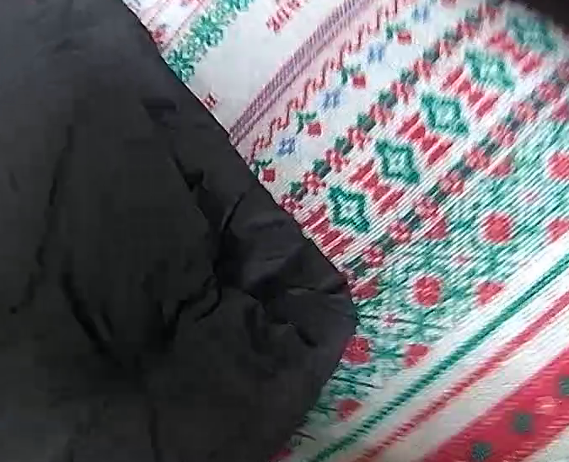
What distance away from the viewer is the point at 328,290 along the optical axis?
13.5cm

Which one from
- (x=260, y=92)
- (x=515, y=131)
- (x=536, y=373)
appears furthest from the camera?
(x=260, y=92)

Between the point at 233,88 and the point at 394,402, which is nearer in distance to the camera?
the point at 394,402

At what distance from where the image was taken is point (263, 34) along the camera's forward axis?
0.575 ft

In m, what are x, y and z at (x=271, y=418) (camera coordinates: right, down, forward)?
(-0.002, 0.048, 0.128)

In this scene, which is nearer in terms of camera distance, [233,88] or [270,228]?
[270,228]

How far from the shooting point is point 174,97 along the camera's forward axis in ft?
0.579

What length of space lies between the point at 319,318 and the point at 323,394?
0.064ft

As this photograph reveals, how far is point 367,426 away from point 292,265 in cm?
4.7

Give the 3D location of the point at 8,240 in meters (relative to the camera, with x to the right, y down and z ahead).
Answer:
(-0.102, 0.001, 0.175)

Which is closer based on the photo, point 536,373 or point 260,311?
point 536,373

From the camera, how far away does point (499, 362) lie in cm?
11.0

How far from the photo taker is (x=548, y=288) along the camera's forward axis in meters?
0.110

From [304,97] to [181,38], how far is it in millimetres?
69

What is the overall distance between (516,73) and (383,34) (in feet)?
0.140

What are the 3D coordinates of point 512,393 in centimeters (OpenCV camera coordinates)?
(5.3, 3.3, 10.6)

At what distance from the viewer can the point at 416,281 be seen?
0.126 m

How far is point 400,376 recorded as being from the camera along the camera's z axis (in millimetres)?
120

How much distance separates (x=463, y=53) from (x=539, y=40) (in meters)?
0.024

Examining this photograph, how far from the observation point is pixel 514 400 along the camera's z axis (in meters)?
0.105

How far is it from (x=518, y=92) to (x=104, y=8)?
0.560ft

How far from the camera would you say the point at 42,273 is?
16.8cm

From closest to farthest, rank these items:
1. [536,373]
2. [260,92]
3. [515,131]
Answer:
[536,373] < [515,131] < [260,92]
